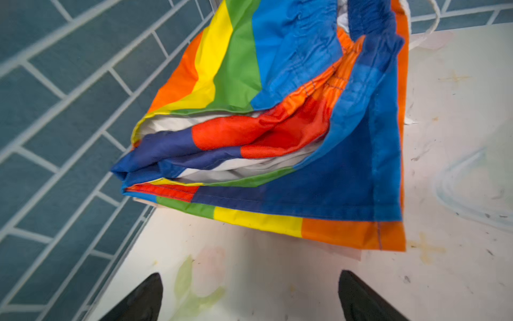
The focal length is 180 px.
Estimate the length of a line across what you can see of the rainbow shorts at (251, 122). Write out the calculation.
Physical span ≈ 20.9 cm
Edge pixels: (139, 120), (403, 125)
Apparent span = √((403 − 139)² + (125 − 120)²) = 264 px
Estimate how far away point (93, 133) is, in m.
0.234
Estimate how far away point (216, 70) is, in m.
0.231
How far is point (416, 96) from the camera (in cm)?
23.1
